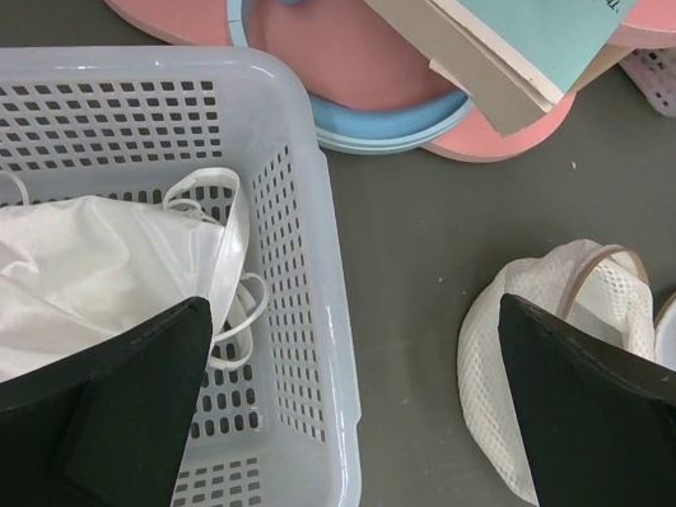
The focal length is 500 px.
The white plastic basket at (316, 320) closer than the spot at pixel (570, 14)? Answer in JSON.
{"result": false}
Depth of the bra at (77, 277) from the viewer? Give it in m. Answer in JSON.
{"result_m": 0.285}
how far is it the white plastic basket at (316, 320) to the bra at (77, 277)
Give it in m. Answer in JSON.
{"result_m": 0.142}
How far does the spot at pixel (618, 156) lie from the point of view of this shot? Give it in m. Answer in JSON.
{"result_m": 0.418}
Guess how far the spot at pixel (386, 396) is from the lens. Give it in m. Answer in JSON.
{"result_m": 0.358}
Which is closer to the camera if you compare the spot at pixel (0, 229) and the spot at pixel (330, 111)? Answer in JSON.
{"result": "spot at pixel (0, 229)"}
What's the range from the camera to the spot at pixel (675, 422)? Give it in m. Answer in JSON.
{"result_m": 0.066}
